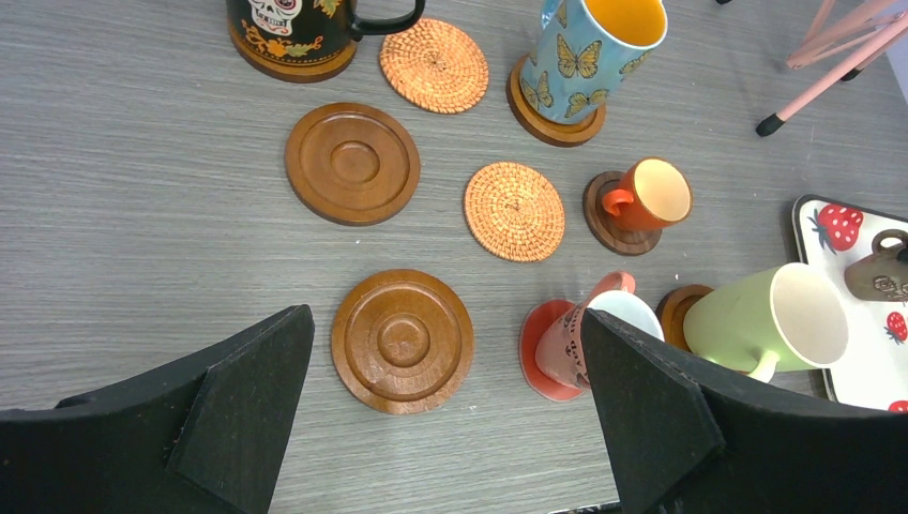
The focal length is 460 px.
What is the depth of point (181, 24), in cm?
38.0
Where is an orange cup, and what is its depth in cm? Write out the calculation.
Pixel: (648, 203)
Edges: (622, 228), (679, 172)
Size in the image = √((679 - 622)² + (228 - 172)²) = 80 px
Actual size ≈ 7.0 cm
Depth = focal length × actual size / size in the image = 460 × 7.0 / 80 = 40.2 cm
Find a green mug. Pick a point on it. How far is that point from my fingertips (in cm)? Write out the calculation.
Where the fingertips would meet: pixel (444, 315), depth ≈ 14.9 cm
Green mug: pixel (767, 326), depth ≈ 34.0 cm
Forward = object depth - fingertip depth = 34.0 - 14.9 = 19.1 cm
Right of the fingertips ≈ 23.6 cm
Down from the fingertips ≈ 3.2 cm
Straight-line distance = √(forward² + right² + down²) = √(19.1² + 23.6² + 3.2²) = 30.5 cm
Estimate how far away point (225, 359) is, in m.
0.096
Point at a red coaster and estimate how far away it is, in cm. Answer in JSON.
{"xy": [538, 316], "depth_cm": 39.5}
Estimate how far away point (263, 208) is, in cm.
35.6
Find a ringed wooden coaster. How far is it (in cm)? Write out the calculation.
Pixel: (402, 332)
Edges: (402, 270), (402, 413)
Size in the image = 413 - 270 = 143 px
Actual size ≈ 10.7 cm
Depth = focal length × actual size / size in the image = 460 × 10.7 / 143 = 34.4 cm
